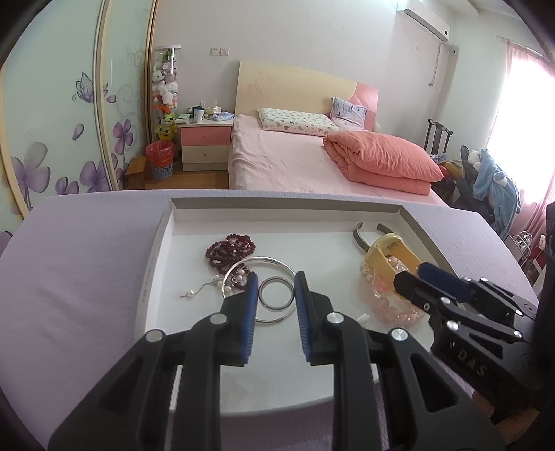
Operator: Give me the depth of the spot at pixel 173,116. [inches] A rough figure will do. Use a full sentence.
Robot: The range from the camera to the spot at pixel 173,116 is 61 inches.
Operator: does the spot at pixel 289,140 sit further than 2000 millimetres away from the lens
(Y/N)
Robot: N.
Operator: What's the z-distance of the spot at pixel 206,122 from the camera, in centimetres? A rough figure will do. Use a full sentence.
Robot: Measured from the camera, the spot at pixel 206,122 is 154 centimetres away.
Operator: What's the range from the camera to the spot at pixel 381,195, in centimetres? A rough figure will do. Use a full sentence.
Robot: Relative to the camera, the spot at pixel 381,195 sits at a depth of 105 centimetres.
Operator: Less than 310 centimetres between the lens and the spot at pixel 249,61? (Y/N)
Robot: Y.
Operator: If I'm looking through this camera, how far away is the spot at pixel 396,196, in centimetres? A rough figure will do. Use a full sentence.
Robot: The distance from the camera to the spot at pixel 396,196 is 107 centimetres.
